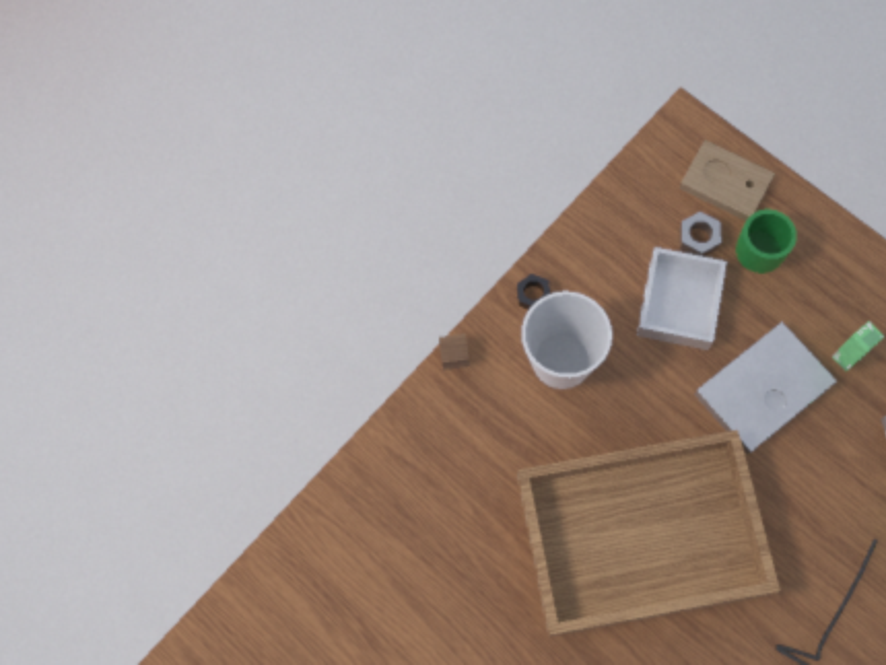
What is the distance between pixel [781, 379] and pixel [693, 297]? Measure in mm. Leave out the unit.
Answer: 119
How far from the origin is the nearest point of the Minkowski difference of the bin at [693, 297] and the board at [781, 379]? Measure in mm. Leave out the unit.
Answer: 25
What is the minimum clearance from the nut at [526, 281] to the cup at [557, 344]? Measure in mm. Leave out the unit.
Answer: 24
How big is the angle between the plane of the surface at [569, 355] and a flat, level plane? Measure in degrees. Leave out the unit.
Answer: 0
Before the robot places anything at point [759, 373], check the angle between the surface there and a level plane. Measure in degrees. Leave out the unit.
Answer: 0
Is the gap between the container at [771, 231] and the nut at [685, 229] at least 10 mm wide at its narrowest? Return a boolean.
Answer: True
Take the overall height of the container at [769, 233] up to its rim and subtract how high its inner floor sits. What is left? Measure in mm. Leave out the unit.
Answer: 43
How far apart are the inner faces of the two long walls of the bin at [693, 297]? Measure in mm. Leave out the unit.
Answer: 63
